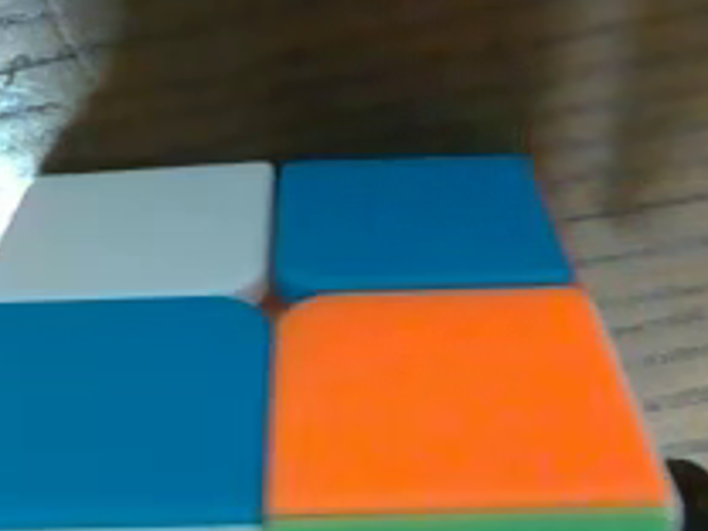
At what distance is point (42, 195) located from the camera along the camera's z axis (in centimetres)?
10.5

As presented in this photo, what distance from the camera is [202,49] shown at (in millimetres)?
104

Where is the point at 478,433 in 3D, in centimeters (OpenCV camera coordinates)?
(0.8, 1.1, 7.3)

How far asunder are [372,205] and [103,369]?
0.105ft

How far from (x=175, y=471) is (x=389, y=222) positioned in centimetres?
3.5

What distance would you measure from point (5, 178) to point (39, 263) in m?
0.02

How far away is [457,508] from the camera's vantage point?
0.07 metres

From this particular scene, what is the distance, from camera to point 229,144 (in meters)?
0.11

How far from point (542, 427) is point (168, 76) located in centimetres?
5.3

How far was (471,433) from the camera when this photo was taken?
0.07 m

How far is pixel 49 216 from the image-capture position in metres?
0.10

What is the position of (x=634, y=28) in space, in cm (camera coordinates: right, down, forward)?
(2.7, -2.3, 10.4)

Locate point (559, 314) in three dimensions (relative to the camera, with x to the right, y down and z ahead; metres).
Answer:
(0.015, 0.003, 0.084)

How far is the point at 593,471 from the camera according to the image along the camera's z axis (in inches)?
2.74

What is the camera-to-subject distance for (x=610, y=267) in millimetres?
117

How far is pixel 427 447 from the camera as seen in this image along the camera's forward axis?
7.1 centimetres
